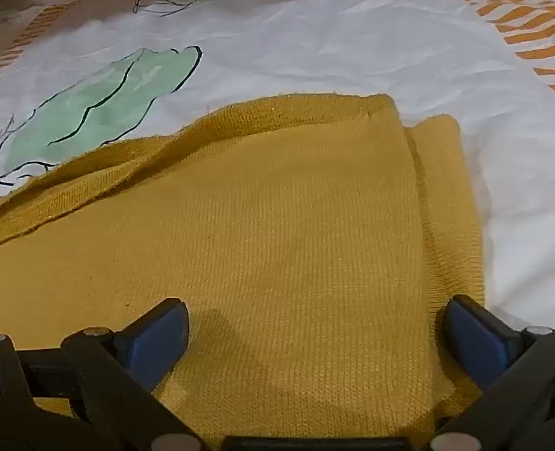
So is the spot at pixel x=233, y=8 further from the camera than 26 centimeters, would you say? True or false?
true
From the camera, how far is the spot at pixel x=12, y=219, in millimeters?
231 millimeters
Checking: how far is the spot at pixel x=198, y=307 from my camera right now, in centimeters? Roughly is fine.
16 centimeters
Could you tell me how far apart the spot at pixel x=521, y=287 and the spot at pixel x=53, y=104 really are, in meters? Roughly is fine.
0.51 meters
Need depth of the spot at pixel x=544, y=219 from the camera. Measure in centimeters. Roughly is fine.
16 centimeters
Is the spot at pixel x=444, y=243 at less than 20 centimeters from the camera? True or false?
true
